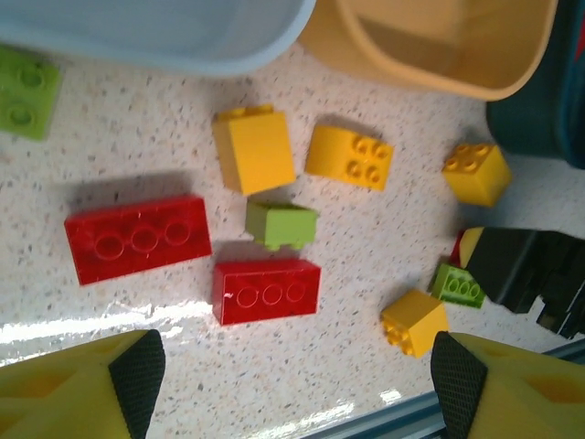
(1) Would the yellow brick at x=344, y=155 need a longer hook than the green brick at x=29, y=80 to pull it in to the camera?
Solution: yes
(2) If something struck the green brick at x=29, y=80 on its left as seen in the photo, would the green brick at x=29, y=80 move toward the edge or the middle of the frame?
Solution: the middle
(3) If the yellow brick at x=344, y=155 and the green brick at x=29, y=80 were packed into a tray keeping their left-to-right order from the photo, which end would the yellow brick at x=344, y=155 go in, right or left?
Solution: right
